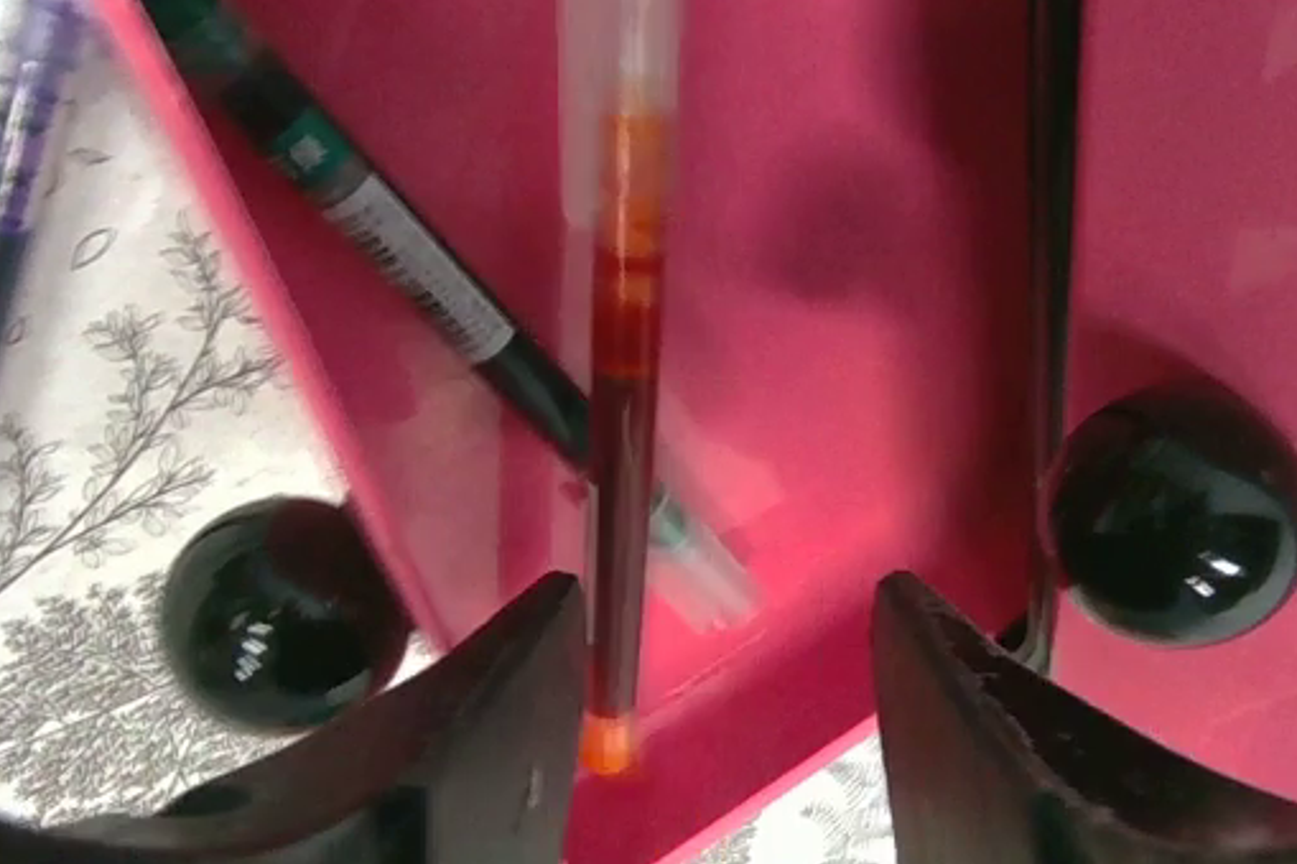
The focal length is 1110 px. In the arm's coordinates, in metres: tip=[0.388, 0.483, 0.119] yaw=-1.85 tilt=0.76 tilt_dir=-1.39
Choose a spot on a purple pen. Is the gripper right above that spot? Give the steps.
Purple pen: pixel (49, 34)
Spot straight below the gripper: (626, 513)
Offset right in the image ~ -0.042 m
Offset up in the image ~ 0.063 m
Image right, in the arm's axes = (cos(yaw), sin(yaw)) = (cos(-1.85), sin(-1.85)) = (-0.276, -0.961)
Image up, in the arm's axes = (-sin(yaw), cos(yaw)) = (0.961, -0.276)
Move = offset right * image right + offset up * image up = -0.042 * (-0.276, -0.961) + 0.063 * (0.961, -0.276) = (0.072, 0.023) m
Target = tip + move = (0.388, 0.483) + (0.072, 0.023) = (0.460, 0.506) m
Length of the move = sqrt(0.072**2 + 0.023**2) = 0.076 m
Lined up (within 0.02 m)? 0.076 >= 0.02, so no
